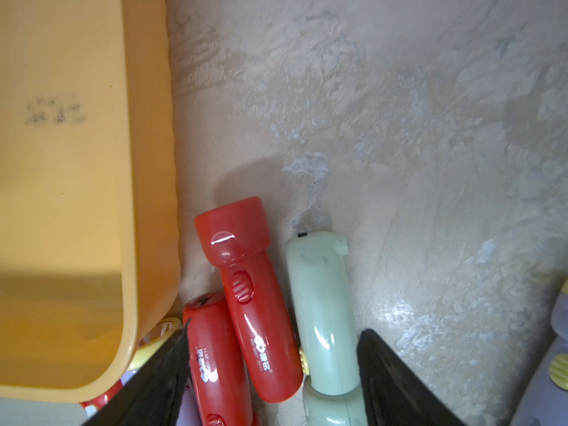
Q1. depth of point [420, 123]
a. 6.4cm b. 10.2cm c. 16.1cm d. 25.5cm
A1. c.

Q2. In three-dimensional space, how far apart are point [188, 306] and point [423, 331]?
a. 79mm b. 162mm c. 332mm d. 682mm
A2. b.

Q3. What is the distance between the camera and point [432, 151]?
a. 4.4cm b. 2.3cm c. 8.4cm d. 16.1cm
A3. d.

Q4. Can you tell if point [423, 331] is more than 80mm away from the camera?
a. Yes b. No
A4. a.

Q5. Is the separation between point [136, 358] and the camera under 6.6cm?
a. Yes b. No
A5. b.

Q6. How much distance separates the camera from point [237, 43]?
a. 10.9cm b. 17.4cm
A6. b.

